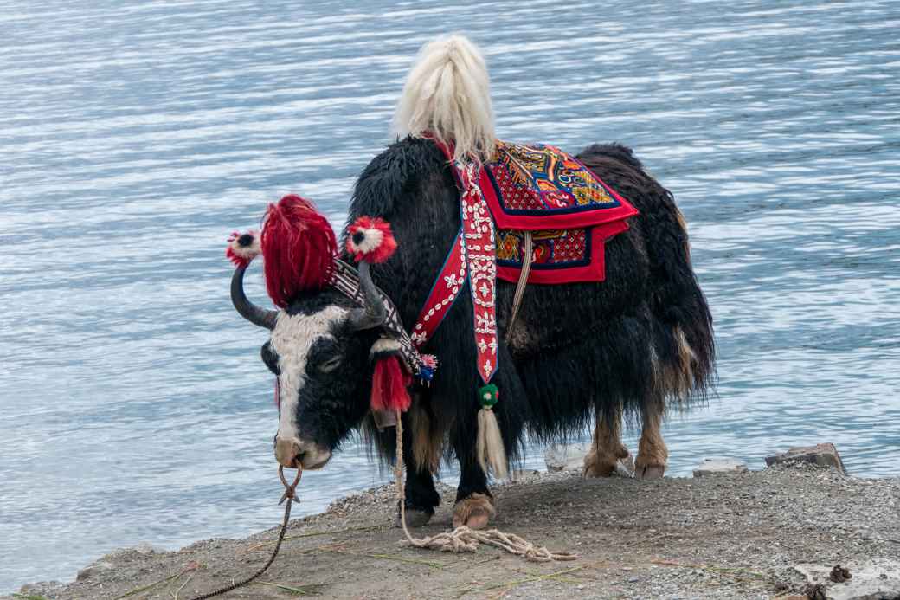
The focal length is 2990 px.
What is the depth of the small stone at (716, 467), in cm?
1193.0
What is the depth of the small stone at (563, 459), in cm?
1237.5
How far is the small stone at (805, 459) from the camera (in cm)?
1146.9
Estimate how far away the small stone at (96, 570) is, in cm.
1098.4
